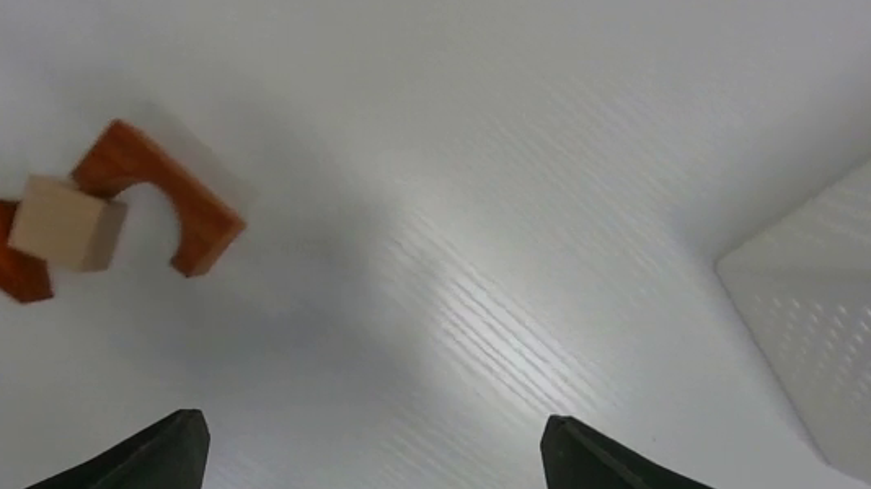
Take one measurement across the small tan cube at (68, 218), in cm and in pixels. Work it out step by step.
True size ≈ 2.9 cm
Edges: (54, 262), (78, 191)
Size in pixels = √((78 - 54)² + (262 - 191)²) = 75 px
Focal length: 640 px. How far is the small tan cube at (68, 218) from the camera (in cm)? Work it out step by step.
Depth = focal length · true size / size in pixels = 640 · 2.9 / 75 = 24.7 cm
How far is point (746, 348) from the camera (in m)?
0.291
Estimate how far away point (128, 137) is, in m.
0.242
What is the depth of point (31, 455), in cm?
28.5
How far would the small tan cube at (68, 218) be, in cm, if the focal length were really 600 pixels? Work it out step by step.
Depth = focal length · true size / size in pixels = 600 · 2.9 / 75 = 23.2 cm
